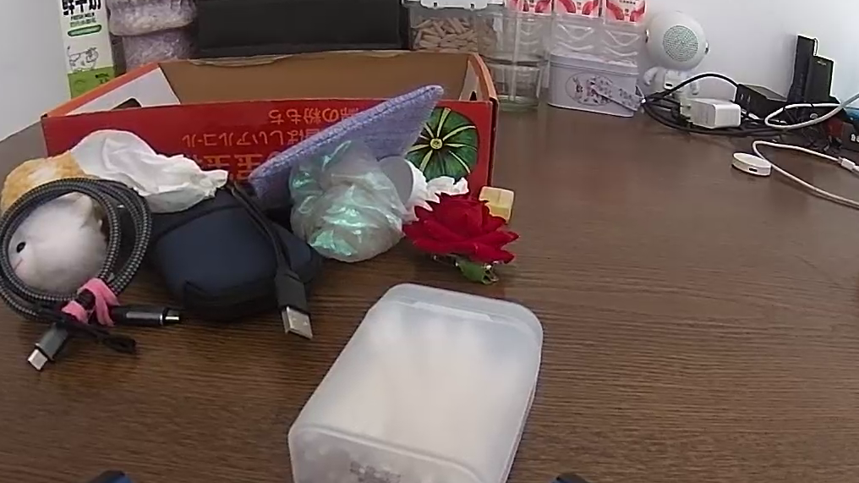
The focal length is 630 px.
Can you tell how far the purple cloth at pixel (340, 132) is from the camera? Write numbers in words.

twenty-eight centimetres

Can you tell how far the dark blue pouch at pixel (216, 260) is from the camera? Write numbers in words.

thirty centimetres

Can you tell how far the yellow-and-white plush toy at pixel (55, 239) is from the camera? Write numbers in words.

thirty-one centimetres

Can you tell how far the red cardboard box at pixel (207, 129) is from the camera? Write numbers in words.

forty-one centimetres

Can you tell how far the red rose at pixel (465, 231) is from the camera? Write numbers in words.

thirty-two centimetres

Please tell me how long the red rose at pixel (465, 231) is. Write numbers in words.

six centimetres

